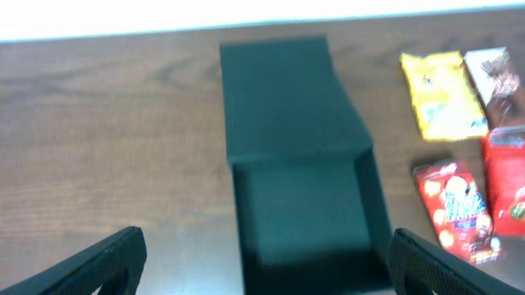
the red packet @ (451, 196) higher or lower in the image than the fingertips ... higher
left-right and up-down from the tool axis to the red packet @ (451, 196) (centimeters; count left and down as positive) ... (-27.2, 16.0)
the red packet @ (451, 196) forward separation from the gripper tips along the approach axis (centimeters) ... 24.3
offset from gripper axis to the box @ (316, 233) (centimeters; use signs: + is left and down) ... (-7.9, 22.2)
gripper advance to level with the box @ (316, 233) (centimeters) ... 23.5
